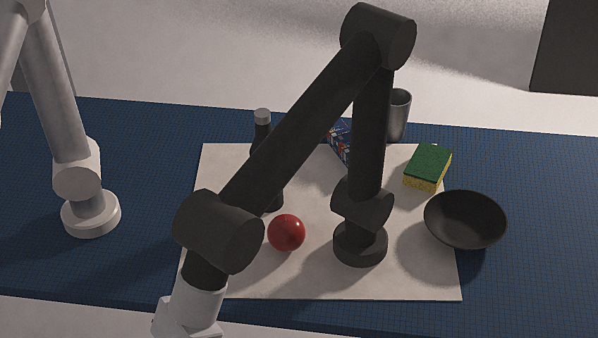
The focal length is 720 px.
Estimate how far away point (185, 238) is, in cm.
87.8
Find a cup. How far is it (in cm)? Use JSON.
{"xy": [398, 114], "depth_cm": 152.7}
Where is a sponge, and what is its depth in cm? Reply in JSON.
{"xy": [427, 167], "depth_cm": 146.9}
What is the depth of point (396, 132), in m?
1.567
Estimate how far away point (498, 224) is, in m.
1.370
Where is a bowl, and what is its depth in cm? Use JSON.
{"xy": [465, 219], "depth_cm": 140.4}
